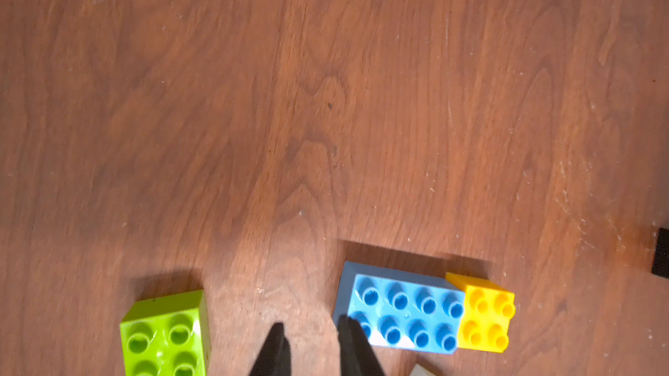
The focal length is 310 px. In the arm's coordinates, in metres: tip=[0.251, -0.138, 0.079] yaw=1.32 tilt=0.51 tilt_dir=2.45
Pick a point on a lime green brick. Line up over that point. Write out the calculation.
Lime green brick: pixel (163, 327)
Spot straight below the gripper: (290, 252)
Gap right in the picture ≈ -0.057 m
Gap up in the picture ≈ -0.021 m
Picture right, in the arm's axes = (cos(yaw), sin(yaw)) = (cos(1.32), sin(1.32)) = (0.248, 0.969)
Picture up, in the arm's axes = (-sin(yaw), cos(yaw)) = (-0.969, 0.248)
Move = gap right × picture right + gap up × picture up = -0.057 × (0.248, 0.969) + (-0.021) × (-0.969, 0.248) = (0.006, -0.060) m
New position = tip + move = (0.251, -0.138) + (0.006, -0.060) = (0.257, -0.198) m
Length of the move = √(0.006² + (-0.060)²) = 0.060 m
Lined up to begin with (within 0.02 m)? 0.060 ≥ 0.02, so no
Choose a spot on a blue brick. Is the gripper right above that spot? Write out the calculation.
Blue brick: pixel (405, 306)
Spot straight below the gripper: (290, 252)
Gap right in the picture ≈ 0.053 m
Gap up in the picture ≈ -0.022 m
Picture right, in the arm's axes = (cos(yaw), sin(yaw)) = (cos(1.32), sin(1.32)) = (0.248, 0.969)
Picture up, in the arm's axes = (-sin(yaw), cos(yaw)) = (-0.969, 0.248)
Move = gap right × picture right + gap up × picture up = 0.053 × (0.248, 0.969) + (-0.022) × (-0.969, 0.248) = (0.034, 0.046) m
New position = tip + move = (0.251, -0.138) + (0.034, 0.046) = (0.285, -0.092) m
Length of the move = √(0.034² + 0.046²) = 0.057 m
Lined up (within 0.02 m)? 0.057 ≥ 0.02, so no
